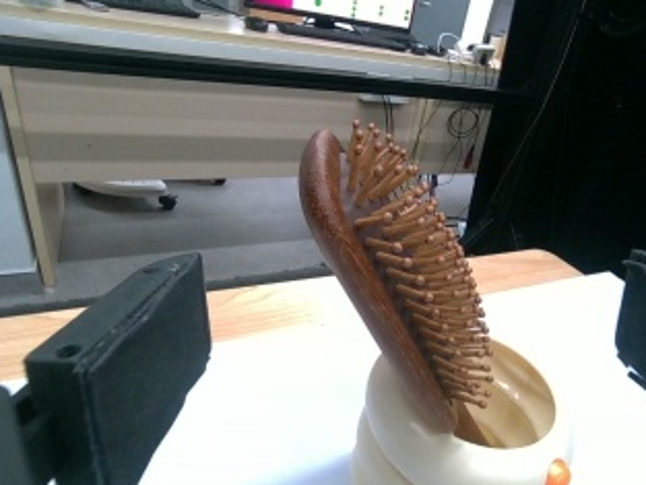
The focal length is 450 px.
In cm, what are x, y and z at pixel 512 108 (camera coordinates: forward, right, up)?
(129.4, 57.0, 40.3)

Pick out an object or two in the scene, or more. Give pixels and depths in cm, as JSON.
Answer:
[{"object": "desk", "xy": [186, 98], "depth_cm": 125.0}, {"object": "hairbrush", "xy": [382, 275], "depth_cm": 14.4}]

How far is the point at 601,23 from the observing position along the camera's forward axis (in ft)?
3.86

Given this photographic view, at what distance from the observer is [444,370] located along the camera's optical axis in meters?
0.17

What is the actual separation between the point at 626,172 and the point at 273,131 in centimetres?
106.9

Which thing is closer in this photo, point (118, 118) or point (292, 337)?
point (292, 337)

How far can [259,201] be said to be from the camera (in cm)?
202.7

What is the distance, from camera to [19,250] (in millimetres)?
1289

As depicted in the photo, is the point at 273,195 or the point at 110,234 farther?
the point at 273,195

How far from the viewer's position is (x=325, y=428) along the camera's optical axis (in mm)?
300

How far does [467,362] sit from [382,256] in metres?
0.06

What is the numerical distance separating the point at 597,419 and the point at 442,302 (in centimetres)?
26.8

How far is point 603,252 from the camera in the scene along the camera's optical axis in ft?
4.39

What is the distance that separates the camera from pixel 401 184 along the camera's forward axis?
154mm

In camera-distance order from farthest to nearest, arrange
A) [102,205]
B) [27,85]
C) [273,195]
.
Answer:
[273,195]
[102,205]
[27,85]

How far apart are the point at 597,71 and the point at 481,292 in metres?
1.11

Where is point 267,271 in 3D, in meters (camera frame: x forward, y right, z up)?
(1.556, -0.186, -0.099)

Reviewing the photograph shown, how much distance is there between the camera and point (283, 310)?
42.5 cm
